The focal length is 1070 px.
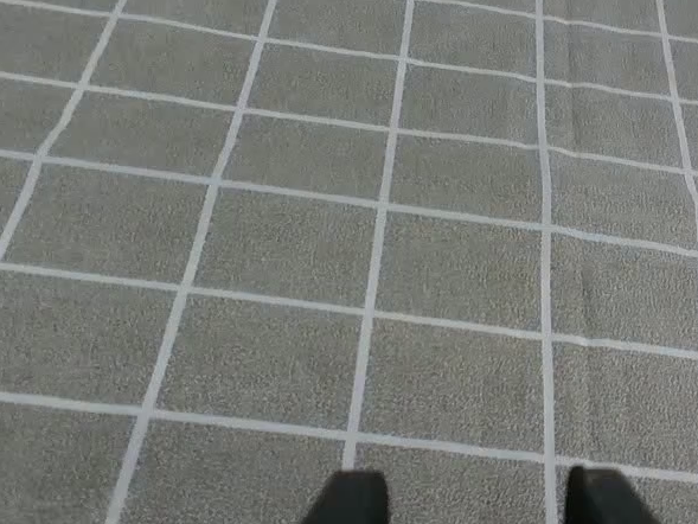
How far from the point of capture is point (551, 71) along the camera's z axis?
1.219ft

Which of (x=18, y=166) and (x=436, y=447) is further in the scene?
(x=18, y=166)

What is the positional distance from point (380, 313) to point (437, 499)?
0.058m

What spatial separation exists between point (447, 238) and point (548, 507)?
0.295ft

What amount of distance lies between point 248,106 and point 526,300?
4.40 inches

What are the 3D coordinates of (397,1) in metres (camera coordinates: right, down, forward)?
(0.018, -0.095, 0.392)

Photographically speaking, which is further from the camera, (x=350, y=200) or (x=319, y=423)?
(x=350, y=200)

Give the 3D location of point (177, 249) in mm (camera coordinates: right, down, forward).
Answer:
(-46, -3, 295)

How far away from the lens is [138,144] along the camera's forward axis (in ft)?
1.064

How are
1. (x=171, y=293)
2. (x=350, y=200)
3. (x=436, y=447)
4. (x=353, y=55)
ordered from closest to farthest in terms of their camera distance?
1. (x=436, y=447)
2. (x=171, y=293)
3. (x=350, y=200)
4. (x=353, y=55)

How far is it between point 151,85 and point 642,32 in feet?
0.598

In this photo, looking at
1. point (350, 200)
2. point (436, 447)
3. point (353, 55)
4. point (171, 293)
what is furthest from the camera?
point (353, 55)

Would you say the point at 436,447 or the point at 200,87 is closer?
the point at 436,447

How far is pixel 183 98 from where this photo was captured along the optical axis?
1.118ft

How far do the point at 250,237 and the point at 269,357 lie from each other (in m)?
0.043

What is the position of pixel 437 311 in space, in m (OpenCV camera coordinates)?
(0.024, 0.013, 0.287)

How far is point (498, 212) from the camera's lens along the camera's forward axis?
0.318 meters

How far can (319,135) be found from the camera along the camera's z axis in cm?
33.5

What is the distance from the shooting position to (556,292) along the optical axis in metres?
0.296

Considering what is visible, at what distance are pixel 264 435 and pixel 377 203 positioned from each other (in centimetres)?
8.8

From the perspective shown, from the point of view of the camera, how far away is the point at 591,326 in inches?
11.36

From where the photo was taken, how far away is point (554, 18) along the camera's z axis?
395mm

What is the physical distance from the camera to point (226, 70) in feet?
1.161
